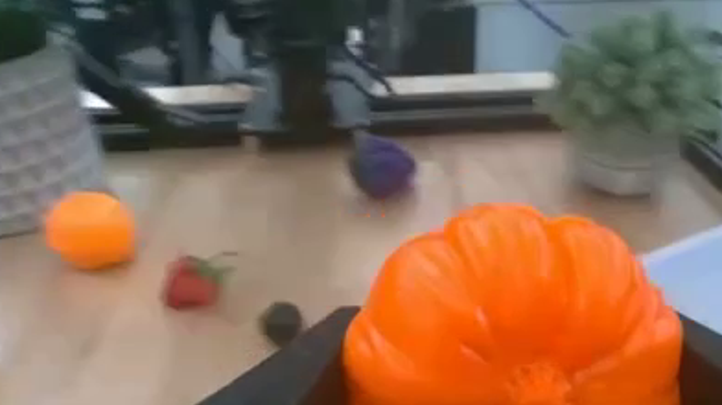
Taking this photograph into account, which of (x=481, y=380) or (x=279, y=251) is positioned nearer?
(x=481, y=380)

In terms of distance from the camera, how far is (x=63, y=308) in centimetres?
40.9

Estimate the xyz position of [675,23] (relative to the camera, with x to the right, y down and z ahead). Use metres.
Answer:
(0.246, -0.141, 0.450)

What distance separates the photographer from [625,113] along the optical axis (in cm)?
43.6

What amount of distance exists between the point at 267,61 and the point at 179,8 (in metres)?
1.432

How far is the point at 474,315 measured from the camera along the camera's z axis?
82 millimetres

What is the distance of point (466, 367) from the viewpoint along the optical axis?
80 millimetres

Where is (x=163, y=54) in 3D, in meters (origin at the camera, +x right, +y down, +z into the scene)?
(-0.613, -0.462, 2.027)

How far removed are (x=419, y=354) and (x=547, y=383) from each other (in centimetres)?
1.8

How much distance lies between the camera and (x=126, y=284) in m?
0.430

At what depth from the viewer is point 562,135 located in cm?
61.3

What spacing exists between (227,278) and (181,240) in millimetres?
69

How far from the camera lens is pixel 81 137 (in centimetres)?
51.7

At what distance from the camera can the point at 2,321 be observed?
402 mm

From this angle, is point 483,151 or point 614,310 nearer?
point 614,310

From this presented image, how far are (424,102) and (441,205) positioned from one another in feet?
0.650

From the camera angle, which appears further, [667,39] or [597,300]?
[667,39]
